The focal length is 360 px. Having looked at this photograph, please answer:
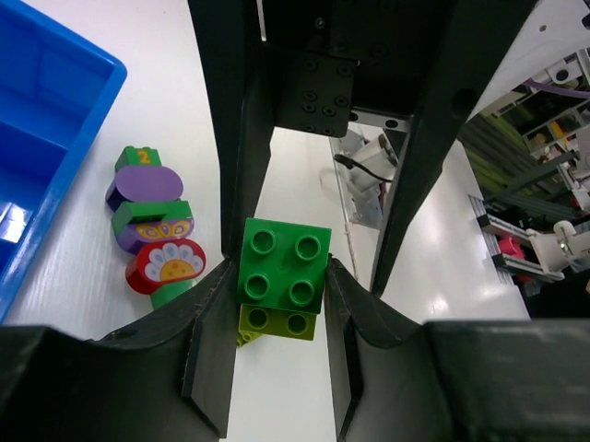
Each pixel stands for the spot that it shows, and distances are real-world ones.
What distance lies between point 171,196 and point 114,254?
7.1cm

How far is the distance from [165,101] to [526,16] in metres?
0.404

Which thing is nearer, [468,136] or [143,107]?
[143,107]

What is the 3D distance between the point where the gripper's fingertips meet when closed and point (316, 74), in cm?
8.4

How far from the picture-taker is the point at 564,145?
509.2 centimetres

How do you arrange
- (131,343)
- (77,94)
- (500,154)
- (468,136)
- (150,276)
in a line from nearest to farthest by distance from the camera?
1. (131,343)
2. (150,276)
3. (77,94)
4. (468,136)
5. (500,154)

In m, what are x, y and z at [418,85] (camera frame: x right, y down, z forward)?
(0.050, -0.057, 0.151)

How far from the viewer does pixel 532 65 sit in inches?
15.54

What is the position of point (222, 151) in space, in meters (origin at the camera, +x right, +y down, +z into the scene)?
(-0.030, -0.027, 0.141)

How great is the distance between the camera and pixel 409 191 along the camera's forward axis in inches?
5.20

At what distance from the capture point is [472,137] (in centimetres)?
403.8

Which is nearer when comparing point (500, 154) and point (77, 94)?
point (77, 94)

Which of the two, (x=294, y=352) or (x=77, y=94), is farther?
(x=294, y=352)

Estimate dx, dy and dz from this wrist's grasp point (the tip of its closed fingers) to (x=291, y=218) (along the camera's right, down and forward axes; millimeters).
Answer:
(-2, -22, 332)

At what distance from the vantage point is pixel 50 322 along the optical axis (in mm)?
265

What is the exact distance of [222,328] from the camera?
105 mm

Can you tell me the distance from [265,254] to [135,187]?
9.32 inches

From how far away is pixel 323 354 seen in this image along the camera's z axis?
41.8cm

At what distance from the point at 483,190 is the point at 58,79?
3.820 m

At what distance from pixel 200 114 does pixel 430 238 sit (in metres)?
0.489

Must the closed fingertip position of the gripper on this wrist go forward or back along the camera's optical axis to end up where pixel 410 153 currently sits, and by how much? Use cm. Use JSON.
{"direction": "back", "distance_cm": 2.1}

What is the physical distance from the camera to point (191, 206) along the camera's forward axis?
15.27 inches

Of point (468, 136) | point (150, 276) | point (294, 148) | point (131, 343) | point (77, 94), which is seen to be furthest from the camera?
point (468, 136)

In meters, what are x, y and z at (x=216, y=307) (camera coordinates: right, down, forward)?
(-0.022, 0.023, 0.097)

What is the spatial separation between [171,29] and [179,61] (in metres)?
0.058

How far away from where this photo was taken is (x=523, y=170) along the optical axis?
15.762 ft

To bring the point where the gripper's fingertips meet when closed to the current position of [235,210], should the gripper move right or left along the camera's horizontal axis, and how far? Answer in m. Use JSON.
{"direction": "left", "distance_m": 0.019}
